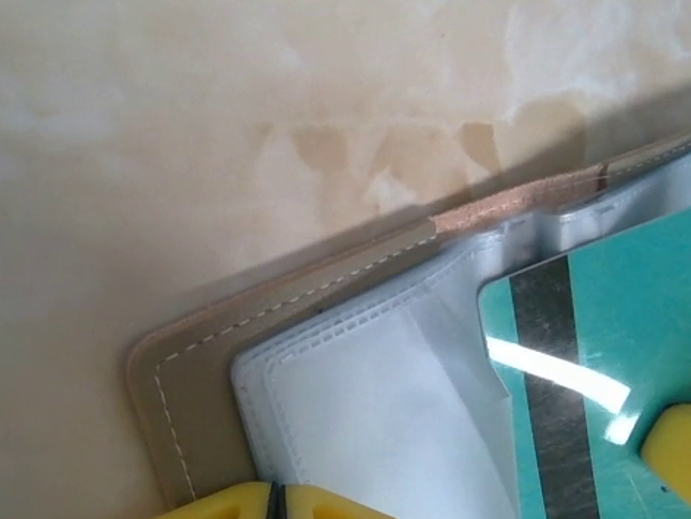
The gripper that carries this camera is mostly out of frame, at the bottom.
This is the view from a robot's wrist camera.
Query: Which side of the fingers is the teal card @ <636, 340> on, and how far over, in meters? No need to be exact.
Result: My estimate is 0.07 meters right.
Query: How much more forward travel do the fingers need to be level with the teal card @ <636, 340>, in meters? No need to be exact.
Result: Around 0.03 meters to go.
